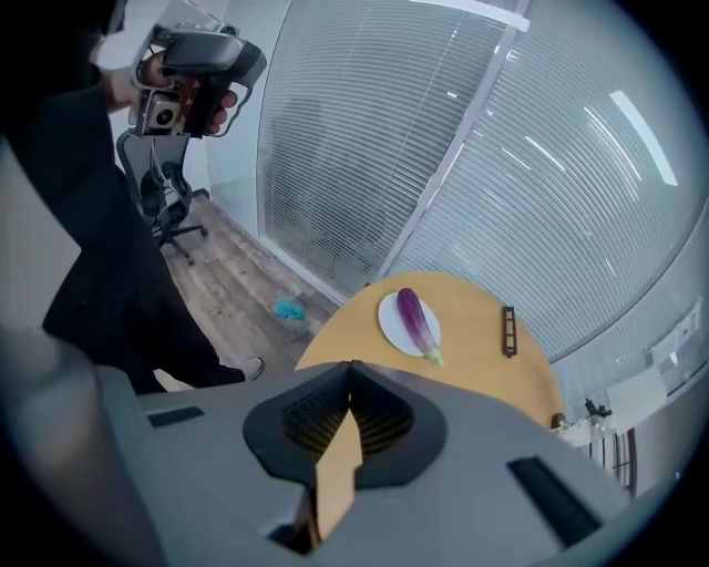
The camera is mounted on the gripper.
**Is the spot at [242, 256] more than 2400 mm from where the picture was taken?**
no

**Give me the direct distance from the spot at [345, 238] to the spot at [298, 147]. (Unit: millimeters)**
approximately 563 mm

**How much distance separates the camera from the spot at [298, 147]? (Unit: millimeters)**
approximately 725 mm

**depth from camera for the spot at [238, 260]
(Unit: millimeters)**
approximately 1172 mm

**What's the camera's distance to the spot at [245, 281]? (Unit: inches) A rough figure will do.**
approximately 43 in

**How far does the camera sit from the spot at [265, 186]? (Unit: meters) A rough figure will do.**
approximately 1.00 m

